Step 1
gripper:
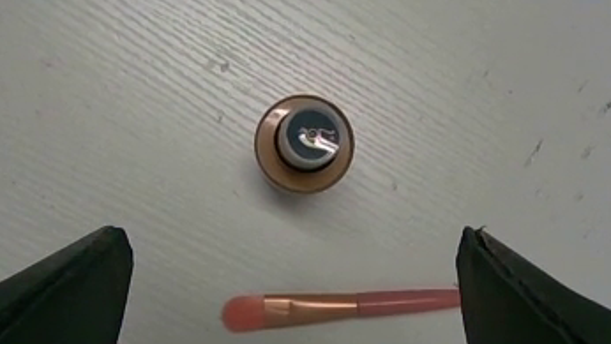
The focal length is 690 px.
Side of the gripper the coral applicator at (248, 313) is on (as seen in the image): left
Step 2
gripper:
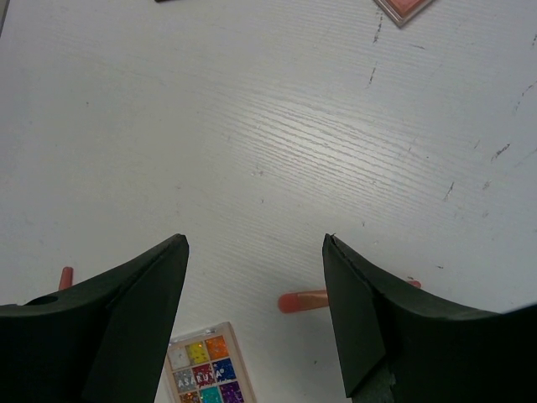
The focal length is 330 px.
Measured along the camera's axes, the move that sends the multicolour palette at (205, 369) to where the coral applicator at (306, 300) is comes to 0.083 meters to the right, 0.064 meters up and 0.018 meters back.
